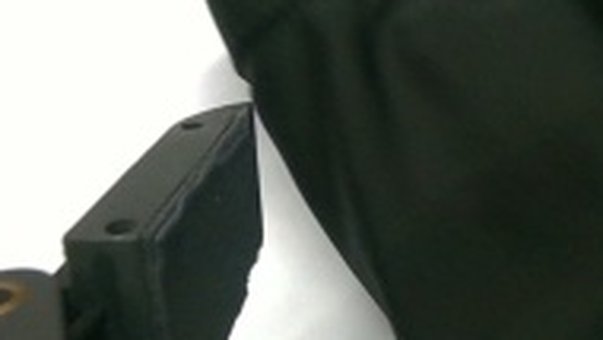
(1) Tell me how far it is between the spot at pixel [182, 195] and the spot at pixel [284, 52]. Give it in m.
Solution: approx. 0.091 m
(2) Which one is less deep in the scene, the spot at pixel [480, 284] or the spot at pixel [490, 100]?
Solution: the spot at pixel [480, 284]
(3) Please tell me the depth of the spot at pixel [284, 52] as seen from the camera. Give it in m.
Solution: approx. 0.162 m
